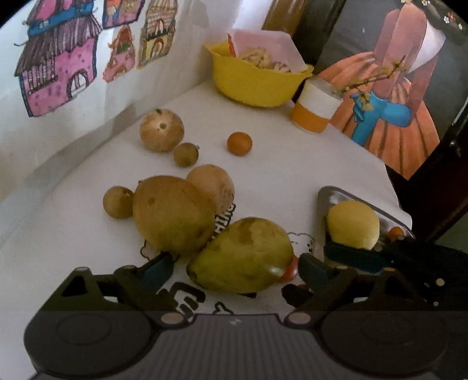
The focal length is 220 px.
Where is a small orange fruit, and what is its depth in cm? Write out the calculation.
Position in the image: (239, 141)
Edges: (228, 138), (251, 149)
Apparent size = sqrt((251 - 228)**2 + (149 - 138)**2) = 25 px
Real size ~ 3.2 cm
Depth = focal length * real size / apparent size = 220 * 3.2 / 25 = 28.2 cm
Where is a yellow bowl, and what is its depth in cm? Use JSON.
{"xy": [249, 85], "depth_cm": 33.3}
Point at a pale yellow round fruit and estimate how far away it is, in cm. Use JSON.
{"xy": [353, 224], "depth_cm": 20.3}
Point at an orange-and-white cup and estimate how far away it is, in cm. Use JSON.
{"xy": [317, 103], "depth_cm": 35.4}
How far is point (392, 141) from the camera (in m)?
0.652
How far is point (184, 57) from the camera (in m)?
0.295
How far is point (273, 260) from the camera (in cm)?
13.3
